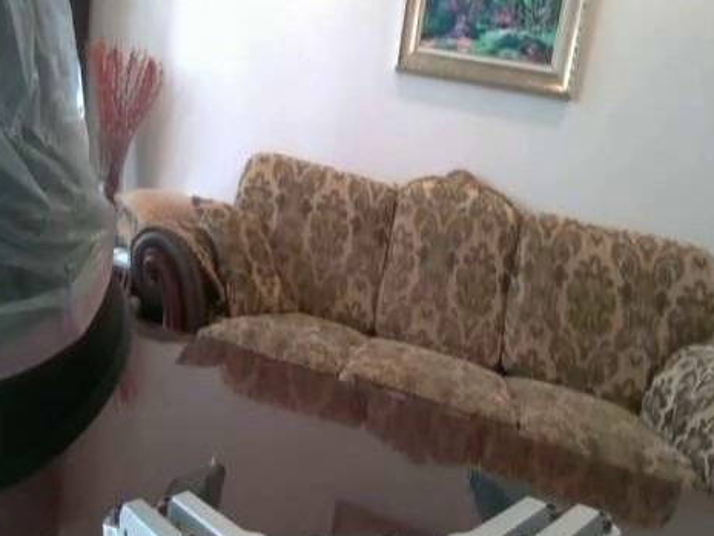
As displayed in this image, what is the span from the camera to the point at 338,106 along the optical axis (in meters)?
2.580

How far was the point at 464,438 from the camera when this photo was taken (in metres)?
1.087

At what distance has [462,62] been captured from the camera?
2.455 meters

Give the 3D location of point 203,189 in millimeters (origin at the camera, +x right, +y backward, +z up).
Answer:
(-845, -2695, 321)

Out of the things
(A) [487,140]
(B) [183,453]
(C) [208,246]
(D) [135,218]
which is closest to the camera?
(B) [183,453]

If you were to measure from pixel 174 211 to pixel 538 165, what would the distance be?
1687 mm

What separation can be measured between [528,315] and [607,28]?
1.047 metres

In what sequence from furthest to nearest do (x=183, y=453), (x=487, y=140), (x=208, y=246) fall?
1. (x=487, y=140)
2. (x=208, y=246)
3. (x=183, y=453)

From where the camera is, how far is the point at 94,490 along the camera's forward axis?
0.574 m

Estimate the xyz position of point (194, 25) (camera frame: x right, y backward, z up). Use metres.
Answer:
(-0.893, -2.721, 0.989)

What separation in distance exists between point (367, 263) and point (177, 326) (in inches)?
33.65

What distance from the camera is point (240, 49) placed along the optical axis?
8.772 feet

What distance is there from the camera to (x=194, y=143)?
8.976 feet

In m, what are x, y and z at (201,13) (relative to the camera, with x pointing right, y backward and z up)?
(-0.846, -2.708, 1.032)

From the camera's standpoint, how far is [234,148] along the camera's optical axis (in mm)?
2690

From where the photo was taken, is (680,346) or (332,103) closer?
(680,346)

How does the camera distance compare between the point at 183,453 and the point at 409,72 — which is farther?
the point at 409,72

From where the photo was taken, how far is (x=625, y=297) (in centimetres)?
202.7

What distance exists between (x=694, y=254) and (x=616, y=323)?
0.352m

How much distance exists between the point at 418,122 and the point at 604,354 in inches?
45.00

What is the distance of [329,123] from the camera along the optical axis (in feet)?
8.505

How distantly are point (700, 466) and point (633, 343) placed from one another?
1.895 feet

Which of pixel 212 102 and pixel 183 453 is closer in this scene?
pixel 183 453
